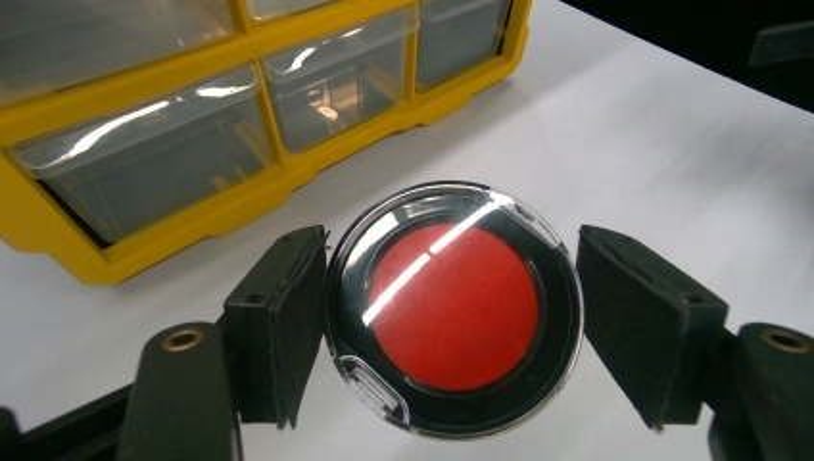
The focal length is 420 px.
For the round compact, the width is 5.0 centimeters.
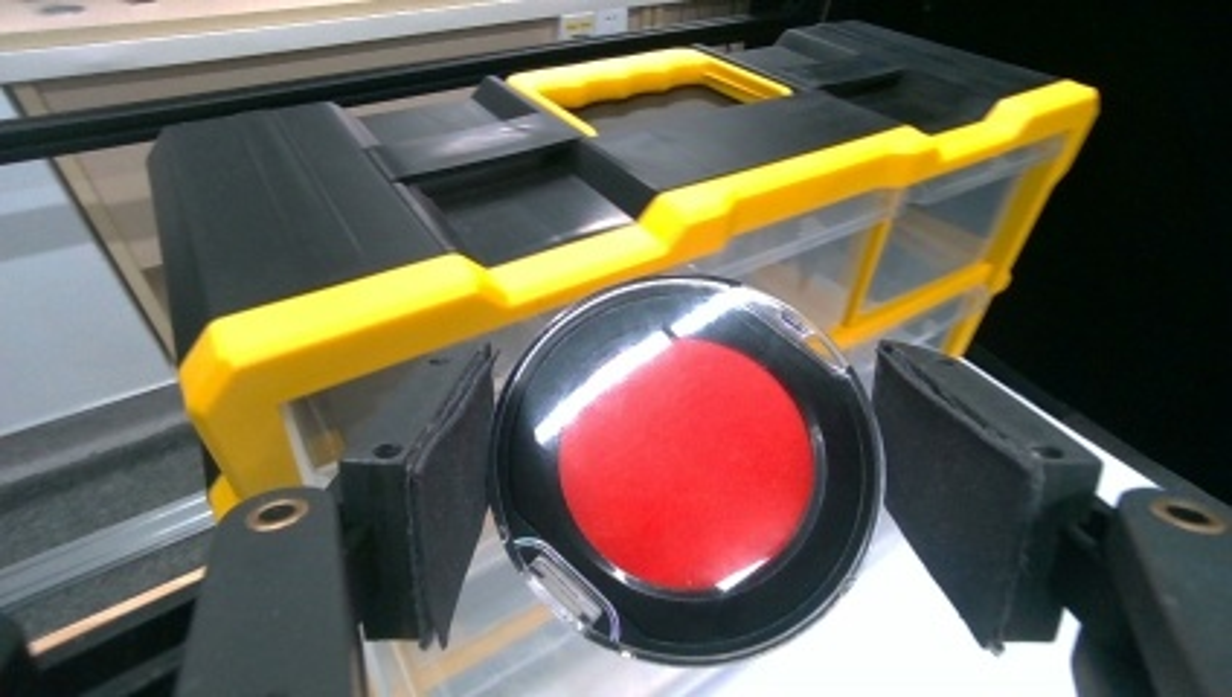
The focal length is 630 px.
For the red disc, the width is 3.3 centimeters.
